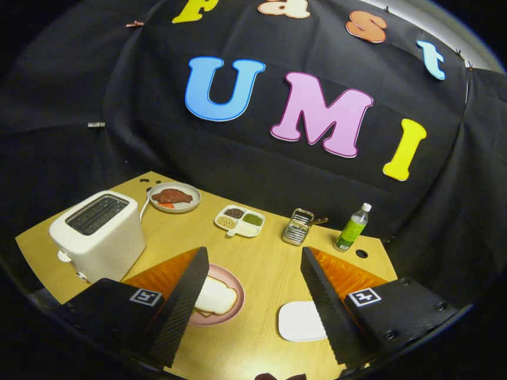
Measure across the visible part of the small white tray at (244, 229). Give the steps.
Physical span ≈ 16.3 cm
Edges: (217, 214), (260, 230)
Span in pixels = √((260 - 217)² + (230 - 214)²) = 46 px
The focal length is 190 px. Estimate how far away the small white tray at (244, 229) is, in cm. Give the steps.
Depth = focal length × physical span / span in pixels = 190 × 16.3 / 46 = 67.3 cm
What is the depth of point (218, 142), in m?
0.779
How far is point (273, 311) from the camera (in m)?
0.336
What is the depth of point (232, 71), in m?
0.666
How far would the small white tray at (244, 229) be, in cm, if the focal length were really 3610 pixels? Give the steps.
Depth = focal length × physical span / span in pixels = 3610 × 16.3 / 46 = 1279.2 cm
